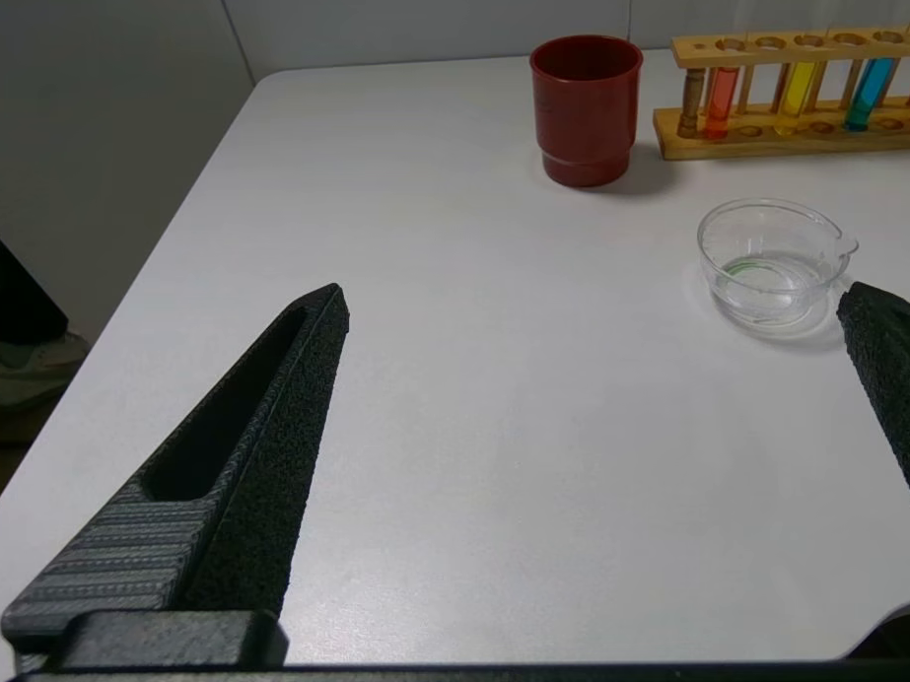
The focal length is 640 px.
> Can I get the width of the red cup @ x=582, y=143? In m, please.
0.073
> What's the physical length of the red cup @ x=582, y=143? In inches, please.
4.5
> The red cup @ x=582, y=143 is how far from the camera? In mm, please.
465
